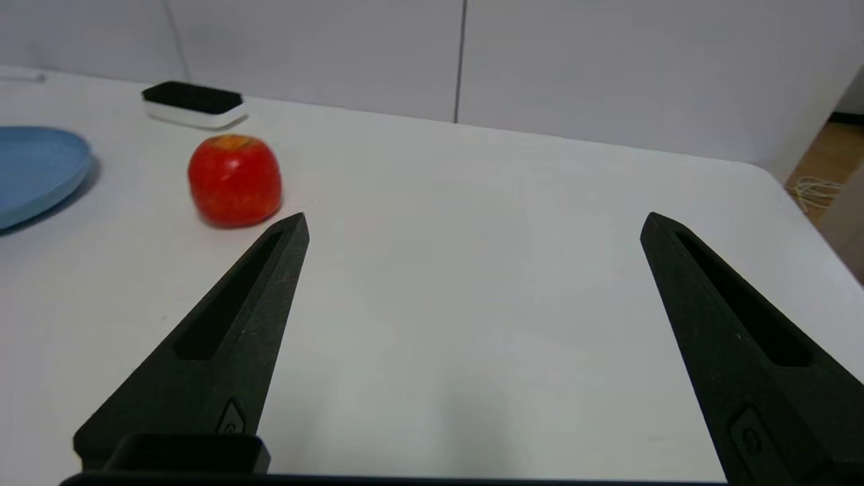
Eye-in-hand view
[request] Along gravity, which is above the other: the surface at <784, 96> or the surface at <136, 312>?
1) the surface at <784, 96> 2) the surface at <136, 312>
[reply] 1)
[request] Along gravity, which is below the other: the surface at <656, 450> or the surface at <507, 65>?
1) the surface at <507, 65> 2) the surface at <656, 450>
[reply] 2)
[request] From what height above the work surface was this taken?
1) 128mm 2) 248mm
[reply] 2)
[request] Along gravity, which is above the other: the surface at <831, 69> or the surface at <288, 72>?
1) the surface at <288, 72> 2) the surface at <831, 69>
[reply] 2)
